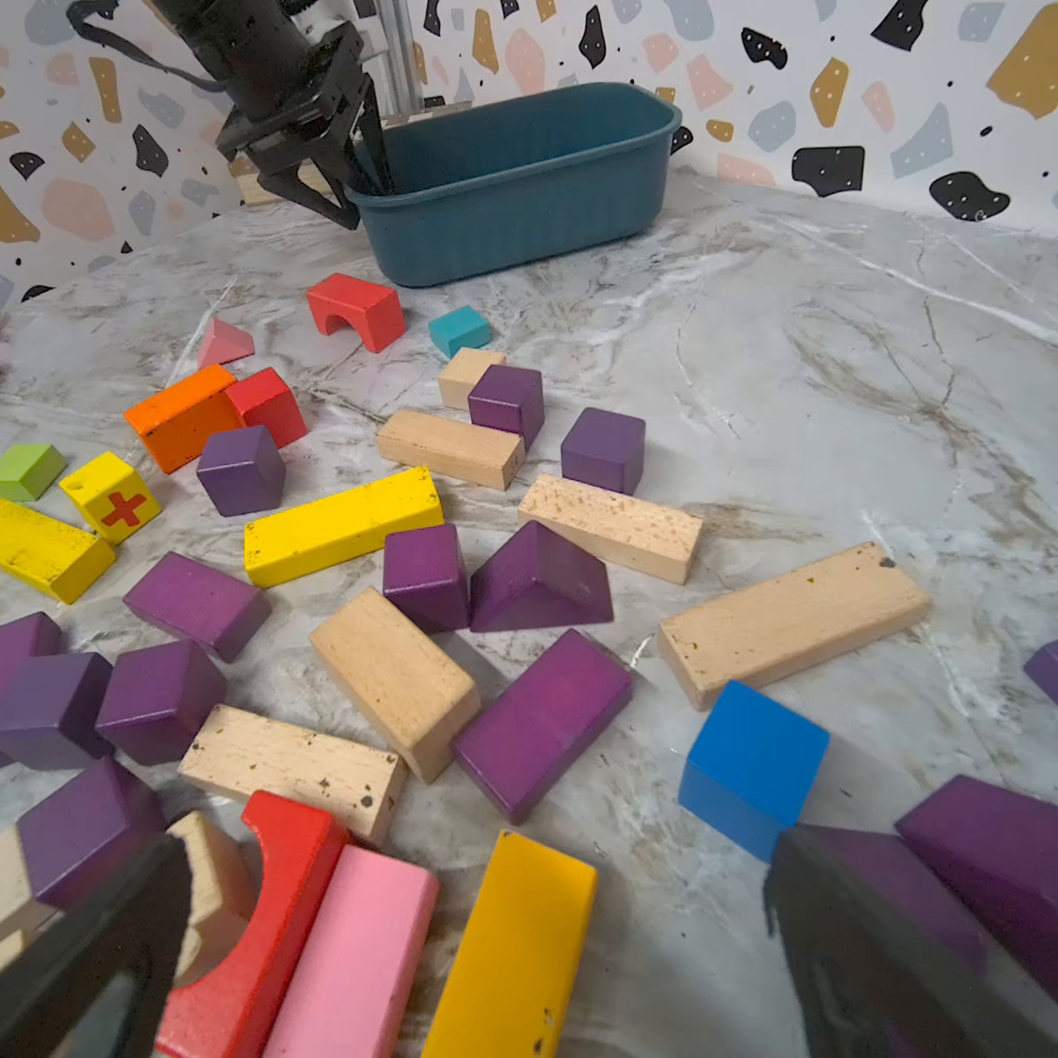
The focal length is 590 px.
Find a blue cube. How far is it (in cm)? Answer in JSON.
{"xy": [756, 755], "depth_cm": 16.4}
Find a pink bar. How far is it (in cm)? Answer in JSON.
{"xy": [345, 1004], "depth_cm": 15.0}
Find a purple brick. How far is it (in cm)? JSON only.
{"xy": [27, 637], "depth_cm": 25.3}
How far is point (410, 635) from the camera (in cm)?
20.8
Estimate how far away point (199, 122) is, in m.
0.642
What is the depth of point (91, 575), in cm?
28.7
